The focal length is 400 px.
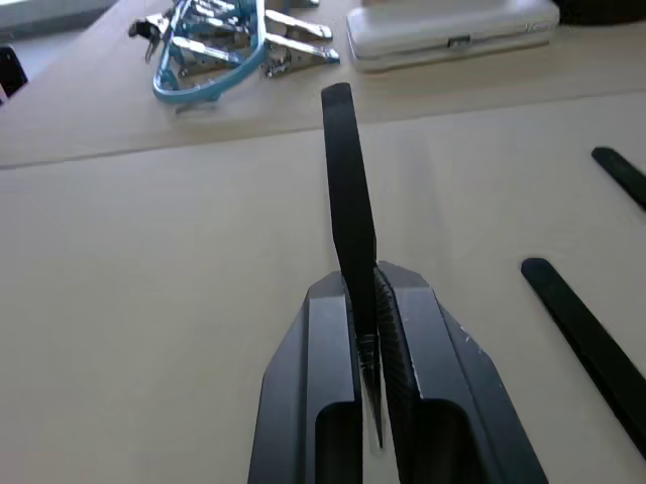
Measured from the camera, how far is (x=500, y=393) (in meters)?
0.05

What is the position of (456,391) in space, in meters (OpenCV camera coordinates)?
(0.016, 0.019, 0.049)

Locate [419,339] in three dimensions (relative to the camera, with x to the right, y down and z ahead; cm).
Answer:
(1.3, 1.3, 5.3)

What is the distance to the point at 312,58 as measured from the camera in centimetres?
18.4

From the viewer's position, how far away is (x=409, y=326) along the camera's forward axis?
55mm

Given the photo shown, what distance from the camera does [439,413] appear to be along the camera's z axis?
0.161ft

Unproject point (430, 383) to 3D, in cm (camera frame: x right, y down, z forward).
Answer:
(1.3, 1.8, 4.9)

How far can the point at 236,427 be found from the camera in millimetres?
64

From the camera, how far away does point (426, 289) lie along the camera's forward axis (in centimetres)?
6.3

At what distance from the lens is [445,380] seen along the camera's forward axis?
0.05 metres

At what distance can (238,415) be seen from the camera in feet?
0.22

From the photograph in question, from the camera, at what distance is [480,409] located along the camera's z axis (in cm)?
4.7
